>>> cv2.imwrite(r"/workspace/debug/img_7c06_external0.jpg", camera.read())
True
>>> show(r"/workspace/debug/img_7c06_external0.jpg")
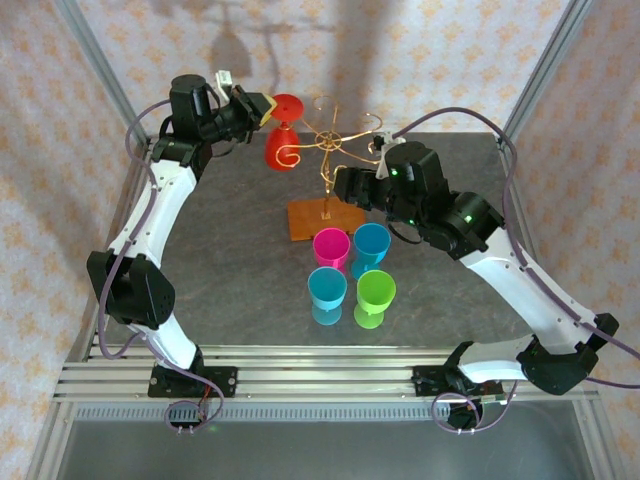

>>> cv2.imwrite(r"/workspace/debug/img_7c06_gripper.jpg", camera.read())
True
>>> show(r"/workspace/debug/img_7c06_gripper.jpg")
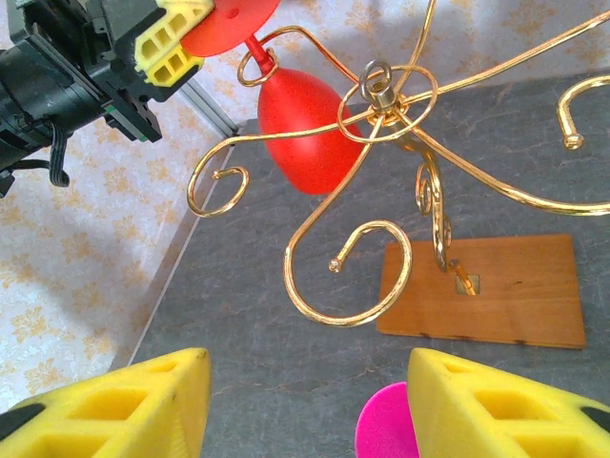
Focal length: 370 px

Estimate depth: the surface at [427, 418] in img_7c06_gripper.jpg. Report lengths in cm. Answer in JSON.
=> {"estimate_cm": 8.0}
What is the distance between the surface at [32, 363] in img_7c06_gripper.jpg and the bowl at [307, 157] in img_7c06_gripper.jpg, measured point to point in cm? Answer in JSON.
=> {"estimate_cm": 62.4}
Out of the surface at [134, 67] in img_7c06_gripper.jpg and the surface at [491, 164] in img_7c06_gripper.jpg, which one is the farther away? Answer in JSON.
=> {"estimate": "surface at [491, 164] in img_7c06_gripper.jpg"}
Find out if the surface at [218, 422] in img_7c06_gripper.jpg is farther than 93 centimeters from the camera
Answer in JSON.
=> {"estimate": false}
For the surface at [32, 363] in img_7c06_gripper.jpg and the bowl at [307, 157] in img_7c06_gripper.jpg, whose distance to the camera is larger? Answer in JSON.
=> {"estimate": "surface at [32, 363] in img_7c06_gripper.jpg"}
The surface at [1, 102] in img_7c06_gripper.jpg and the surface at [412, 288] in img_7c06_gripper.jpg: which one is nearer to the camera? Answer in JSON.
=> {"estimate": "surface at [1, 102] in img_7c06_gripper.jpg"}
